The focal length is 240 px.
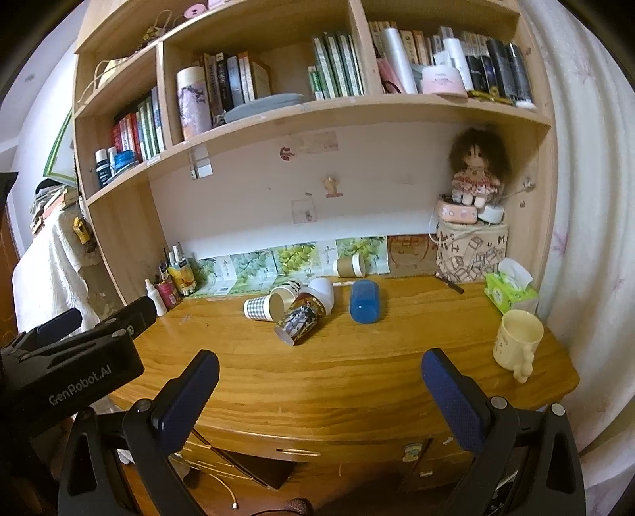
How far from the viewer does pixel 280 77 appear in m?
0.500

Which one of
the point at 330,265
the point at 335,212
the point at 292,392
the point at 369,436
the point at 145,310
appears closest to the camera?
the point at 145,310

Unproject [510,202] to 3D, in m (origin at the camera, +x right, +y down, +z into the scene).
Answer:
(0.504, -0.208, 0.483)

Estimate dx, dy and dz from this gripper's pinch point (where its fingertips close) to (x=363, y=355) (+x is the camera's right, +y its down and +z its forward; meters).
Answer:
(0.080, 0.108, 0.329)

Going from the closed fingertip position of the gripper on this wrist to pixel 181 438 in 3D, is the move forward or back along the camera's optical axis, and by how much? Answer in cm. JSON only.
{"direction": "back", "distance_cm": 6.2}

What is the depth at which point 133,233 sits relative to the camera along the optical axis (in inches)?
24.62

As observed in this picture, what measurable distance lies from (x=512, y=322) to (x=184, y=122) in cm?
74.2

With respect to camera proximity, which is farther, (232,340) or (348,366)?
(232,340)

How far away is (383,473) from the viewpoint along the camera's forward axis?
74.5 centimetres

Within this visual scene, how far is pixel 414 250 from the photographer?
0.726 m

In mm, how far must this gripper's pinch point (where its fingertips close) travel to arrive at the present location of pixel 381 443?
291

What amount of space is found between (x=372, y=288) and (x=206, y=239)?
589mm

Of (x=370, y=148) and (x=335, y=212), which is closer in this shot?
(x=370, y=148)

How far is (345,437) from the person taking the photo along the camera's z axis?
31.3 centimetres

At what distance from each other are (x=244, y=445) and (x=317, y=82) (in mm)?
804

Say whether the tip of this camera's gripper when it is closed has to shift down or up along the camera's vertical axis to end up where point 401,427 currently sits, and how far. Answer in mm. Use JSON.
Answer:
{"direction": "down", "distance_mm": 185}

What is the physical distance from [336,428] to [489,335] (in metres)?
0.365

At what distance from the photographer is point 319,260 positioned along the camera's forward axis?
2.556 feet

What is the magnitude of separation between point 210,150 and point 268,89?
0.225 meters

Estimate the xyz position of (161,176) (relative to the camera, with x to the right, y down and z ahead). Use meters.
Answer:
(-0.565, -0.367, 0.670)

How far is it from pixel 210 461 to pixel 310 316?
59.8 centimetres

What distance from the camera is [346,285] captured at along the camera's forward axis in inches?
27.40

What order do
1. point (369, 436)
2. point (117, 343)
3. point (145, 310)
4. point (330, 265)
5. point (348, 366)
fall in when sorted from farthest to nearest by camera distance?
point (330, 265), point (348, 366), point (369, 436), point (145, 310), point (117, 343)

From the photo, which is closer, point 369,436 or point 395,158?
point 369,436

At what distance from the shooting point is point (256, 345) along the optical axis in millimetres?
527

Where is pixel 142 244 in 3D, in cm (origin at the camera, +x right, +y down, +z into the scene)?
(-61.4, -12.4, 66.8)

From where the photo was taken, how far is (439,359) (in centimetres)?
9.7
